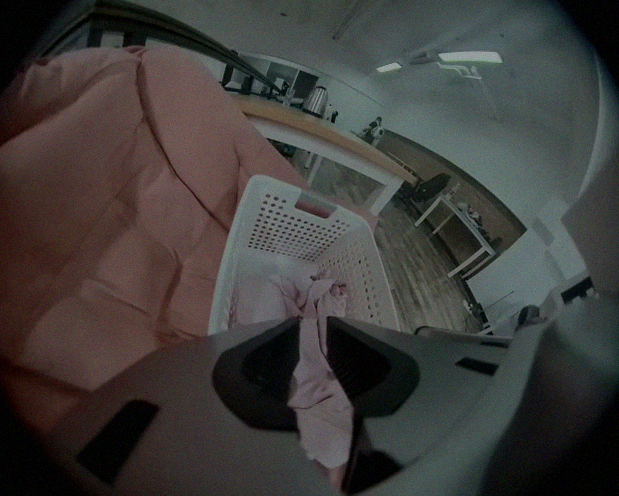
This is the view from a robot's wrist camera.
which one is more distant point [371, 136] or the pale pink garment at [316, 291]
Point [371, 136]
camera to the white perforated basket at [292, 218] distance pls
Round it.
11 inches
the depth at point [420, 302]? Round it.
45 inches
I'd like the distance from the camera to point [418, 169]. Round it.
114 inches
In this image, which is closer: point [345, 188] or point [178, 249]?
Point [178, 249]
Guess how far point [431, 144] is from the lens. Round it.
97 inches
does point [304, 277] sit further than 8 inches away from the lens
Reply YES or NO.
YES
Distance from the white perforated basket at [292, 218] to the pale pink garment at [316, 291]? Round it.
6 inches
